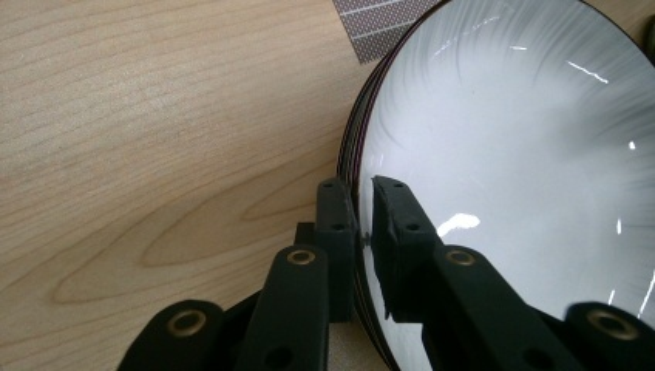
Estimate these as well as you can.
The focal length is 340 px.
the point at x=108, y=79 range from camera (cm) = 13
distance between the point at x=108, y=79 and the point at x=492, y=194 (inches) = 7
